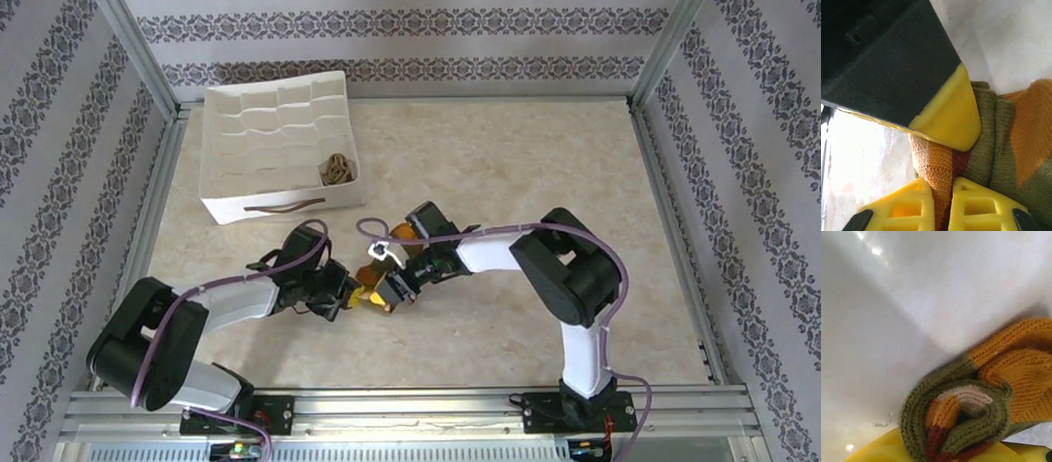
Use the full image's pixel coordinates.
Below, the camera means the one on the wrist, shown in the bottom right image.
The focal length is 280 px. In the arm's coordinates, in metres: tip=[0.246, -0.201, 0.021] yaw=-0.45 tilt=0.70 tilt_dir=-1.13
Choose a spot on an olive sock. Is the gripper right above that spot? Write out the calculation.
Olive sock: at (1029, 380)
Spot straight below the gripper: (919, 423)
Offset right in the image ≈ 0.035 m
Offset up in the image ≈ 0.017 m
Image right, in the arm's axes = (cos(yaw), sin(yaw)) = (cos(-0.45), sin(-0.45)) = (0.900, -0.435)
Image up, in the arm's axes = (-sin(yaw), cos(yaw)) = (0.435, 0.900)
Move = offset right × image right + offset up × image up = 0.035 × (0.900, -0.435) + 0.017 × (0.435, 0.900) = (0.039, 0.000) m
Target = tip + move = (0.246, -0.201) + (0.039, 0.000) = (0.285, -0.201) m
Distance to move = √(0.039² + 0.000²) = 0.039 m
Lined up (within 0.02 m)? 0.039 ≥ 0.02, so no
